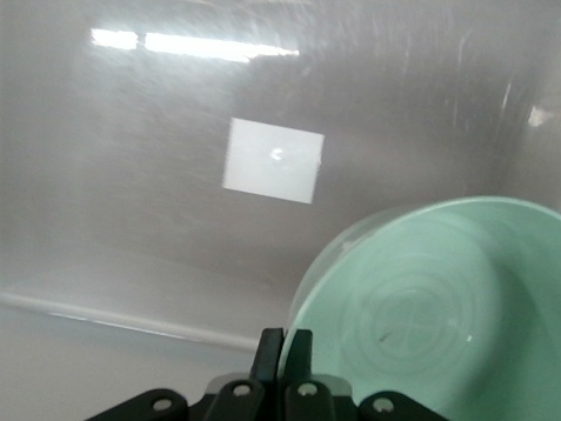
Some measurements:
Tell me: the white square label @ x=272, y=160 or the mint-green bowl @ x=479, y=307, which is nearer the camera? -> mint-green bowl
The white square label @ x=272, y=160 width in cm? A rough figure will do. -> 5
